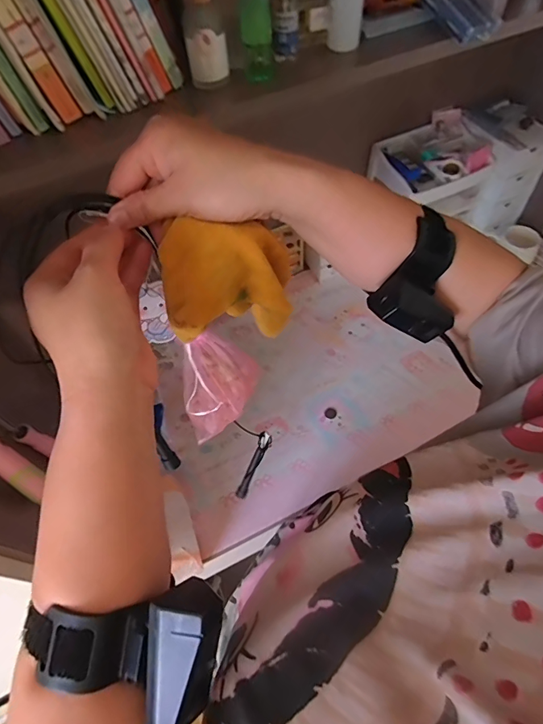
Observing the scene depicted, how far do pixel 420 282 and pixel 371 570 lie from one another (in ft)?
0.69

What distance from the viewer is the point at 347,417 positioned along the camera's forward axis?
81.2 cm

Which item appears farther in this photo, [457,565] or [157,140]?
[157,140]

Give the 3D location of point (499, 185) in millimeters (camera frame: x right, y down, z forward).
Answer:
(492, -379, 929)

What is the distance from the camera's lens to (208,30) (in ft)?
1.49

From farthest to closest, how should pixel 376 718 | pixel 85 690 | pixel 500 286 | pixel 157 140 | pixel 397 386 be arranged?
pixel 397 386
pixel 500 286
pixel 157 140
pixel 85 690
pixel 376 718

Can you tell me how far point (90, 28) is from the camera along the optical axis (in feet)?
1.35

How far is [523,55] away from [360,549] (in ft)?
3.72

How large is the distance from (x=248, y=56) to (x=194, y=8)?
6.8 centimetres

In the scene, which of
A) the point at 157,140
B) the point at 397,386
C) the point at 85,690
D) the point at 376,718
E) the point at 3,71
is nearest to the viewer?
the point at 376,718

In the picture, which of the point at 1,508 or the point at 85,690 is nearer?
the point at 85,690

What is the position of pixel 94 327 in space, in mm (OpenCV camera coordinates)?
(-96, -18, 228)

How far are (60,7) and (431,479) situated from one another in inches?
20.11

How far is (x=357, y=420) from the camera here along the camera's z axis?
80.9 cm

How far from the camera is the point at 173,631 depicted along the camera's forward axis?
0.20 metres

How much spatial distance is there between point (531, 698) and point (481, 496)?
9.5cm

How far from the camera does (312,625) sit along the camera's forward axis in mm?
226

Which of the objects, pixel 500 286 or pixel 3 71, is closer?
pixel 500 286

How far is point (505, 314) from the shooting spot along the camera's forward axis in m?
0.33

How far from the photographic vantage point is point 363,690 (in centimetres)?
18.3

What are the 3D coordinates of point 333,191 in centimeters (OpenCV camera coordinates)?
(4.3, -11.8, 29.8)

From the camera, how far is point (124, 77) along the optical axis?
1.476ft

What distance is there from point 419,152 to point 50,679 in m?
1.04
